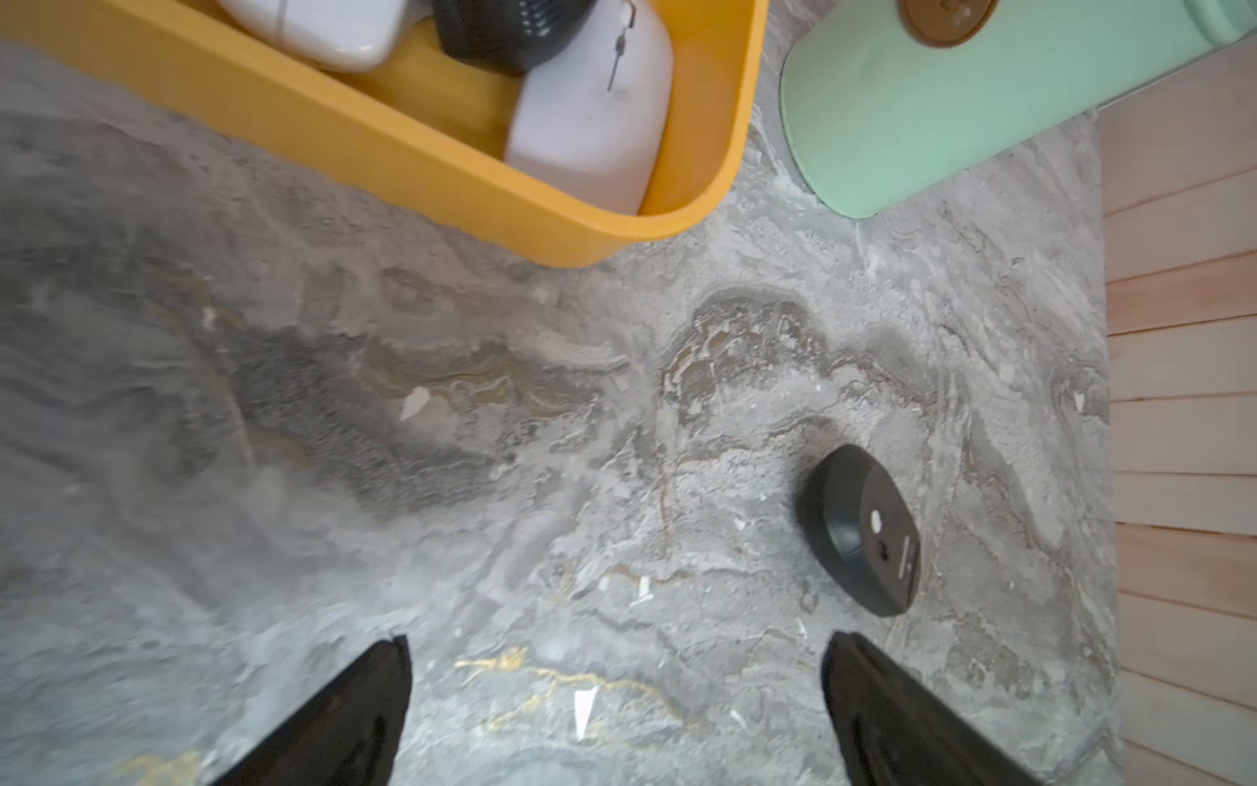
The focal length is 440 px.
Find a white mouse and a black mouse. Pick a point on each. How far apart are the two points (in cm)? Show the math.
White mouse: pixel (591, 110), depth ≈ 15.8 cm
Black mouse: pixel (857, 522), depth ≈ 20.6 cm
Offset across the image ≈ 19.4 cm
Depth offset = 20.6 - 15.8 = 4.8 cm
Straight-line distance = √(offset across the image² + depth offset²) = √(19.4² + 4.8²) = 20.0 cm
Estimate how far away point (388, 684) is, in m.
0.087
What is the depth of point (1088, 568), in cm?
38.8
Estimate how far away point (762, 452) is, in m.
0.224
